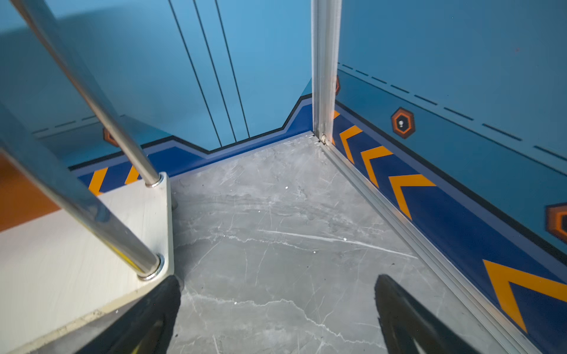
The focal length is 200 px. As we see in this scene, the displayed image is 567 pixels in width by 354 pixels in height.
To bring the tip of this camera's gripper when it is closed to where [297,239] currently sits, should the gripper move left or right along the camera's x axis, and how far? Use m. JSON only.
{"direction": "right", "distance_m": 0.033}

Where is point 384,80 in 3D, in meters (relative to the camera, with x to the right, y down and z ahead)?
(0.177, -0.140, 0.325)

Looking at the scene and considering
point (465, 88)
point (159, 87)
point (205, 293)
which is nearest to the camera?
point (465, 88)

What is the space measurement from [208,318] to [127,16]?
43.4 cm

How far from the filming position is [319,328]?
231 mm

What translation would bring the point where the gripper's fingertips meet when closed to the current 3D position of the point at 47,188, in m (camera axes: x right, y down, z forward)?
(-0.157, -0.039, 0.042)

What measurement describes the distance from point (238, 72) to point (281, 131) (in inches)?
6.96

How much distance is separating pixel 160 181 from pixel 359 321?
1.157 feet

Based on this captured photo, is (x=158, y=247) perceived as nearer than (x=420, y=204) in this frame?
Yes

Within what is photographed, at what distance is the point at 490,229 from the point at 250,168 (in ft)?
1.26

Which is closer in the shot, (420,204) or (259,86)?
(420,204)

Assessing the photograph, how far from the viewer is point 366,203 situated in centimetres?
34.4

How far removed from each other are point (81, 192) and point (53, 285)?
0.18m

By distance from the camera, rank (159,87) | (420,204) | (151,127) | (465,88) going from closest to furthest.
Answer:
1. (465,88)
2. (420,204)
3. (159,87)
4. (151,127)

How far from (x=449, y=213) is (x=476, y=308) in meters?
0.11

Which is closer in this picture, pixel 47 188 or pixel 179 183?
pixel 47 188

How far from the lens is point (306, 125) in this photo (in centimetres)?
54.8

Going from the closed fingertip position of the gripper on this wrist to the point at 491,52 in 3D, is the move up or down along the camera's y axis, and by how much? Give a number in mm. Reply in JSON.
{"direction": "up", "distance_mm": 160}

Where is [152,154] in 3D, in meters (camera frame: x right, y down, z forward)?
(-0.279, -0.036, 0.448)

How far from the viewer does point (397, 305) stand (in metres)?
0.08

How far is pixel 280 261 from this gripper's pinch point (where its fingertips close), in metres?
0.21

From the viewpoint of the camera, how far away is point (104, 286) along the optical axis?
22.8cm

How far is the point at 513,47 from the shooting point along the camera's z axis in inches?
7.11

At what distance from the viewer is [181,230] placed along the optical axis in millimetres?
352

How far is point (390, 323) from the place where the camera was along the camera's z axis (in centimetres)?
8.2

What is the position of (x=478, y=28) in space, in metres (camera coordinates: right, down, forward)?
(0.202, -0.134, 0.198)

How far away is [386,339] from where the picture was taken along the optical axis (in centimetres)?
8.7
